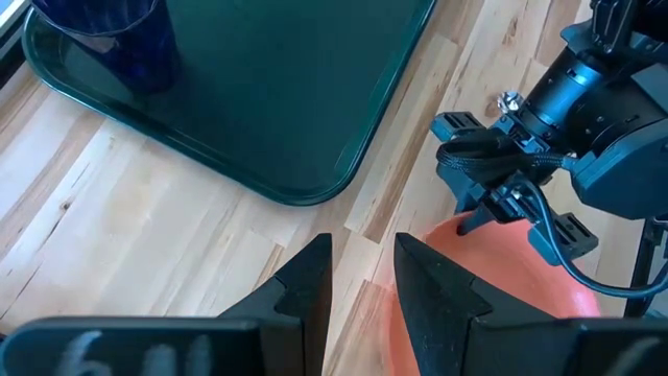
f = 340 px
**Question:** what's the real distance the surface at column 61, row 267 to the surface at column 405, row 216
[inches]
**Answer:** 13.6 in.

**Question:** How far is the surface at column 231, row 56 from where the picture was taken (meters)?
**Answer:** 0.375 m.

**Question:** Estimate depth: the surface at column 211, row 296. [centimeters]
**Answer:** 33.2 cm.

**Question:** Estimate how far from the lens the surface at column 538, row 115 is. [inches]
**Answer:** 10.3 in.

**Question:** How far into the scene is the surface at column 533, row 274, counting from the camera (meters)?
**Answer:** 0.387 m.

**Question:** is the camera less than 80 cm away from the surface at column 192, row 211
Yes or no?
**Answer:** Yes.

